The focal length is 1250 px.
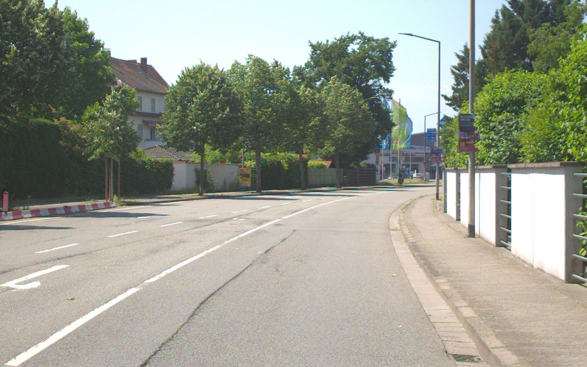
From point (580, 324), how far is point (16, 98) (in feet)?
114

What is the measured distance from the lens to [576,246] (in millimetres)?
16202

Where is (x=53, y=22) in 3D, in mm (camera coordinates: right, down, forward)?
(-8203, -5479, 42717)

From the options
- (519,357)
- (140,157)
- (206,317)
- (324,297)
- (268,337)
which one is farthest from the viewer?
(140,157)

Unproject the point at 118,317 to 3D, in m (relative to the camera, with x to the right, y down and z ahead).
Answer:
(-1.81, 1.38, 12.91)

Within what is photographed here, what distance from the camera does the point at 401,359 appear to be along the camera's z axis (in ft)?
35.3

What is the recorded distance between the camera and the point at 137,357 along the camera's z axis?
33.6 ft

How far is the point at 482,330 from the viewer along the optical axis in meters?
12.0

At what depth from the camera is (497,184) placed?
2597 centimetres

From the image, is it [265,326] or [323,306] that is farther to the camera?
[323,306]

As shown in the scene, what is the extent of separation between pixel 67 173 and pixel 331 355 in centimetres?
4944

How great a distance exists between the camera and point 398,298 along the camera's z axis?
15.5 metres

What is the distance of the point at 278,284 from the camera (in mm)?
17165

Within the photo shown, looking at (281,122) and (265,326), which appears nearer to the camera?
(265,326)

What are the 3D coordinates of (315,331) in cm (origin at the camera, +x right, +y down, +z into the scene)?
(21, 144, 1227)

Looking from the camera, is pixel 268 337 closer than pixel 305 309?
Yes

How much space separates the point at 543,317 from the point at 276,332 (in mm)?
2837

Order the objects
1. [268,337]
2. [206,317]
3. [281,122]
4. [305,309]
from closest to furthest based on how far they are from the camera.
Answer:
[268,337] < [206,317] < [305,309] < [281,122]

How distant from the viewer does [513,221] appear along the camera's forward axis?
79.0ft

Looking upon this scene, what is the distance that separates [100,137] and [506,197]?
34936 millimetres

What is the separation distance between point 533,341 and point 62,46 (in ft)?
114

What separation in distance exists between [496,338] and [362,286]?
5695 millimetres

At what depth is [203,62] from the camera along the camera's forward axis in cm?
6816
